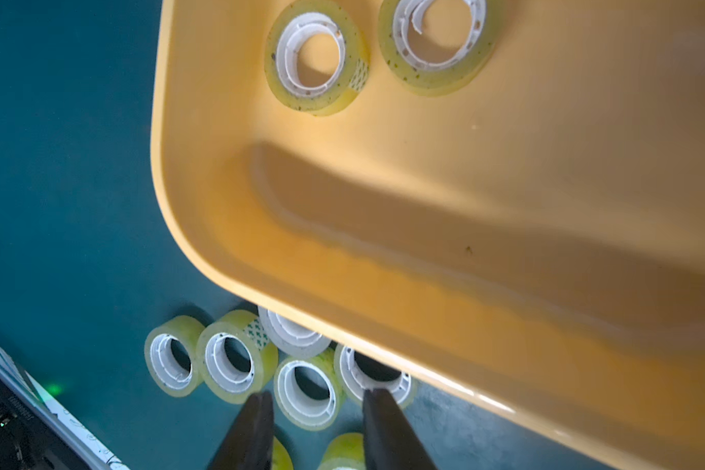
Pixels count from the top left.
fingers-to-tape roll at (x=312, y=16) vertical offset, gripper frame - Up: 0.098 meters.
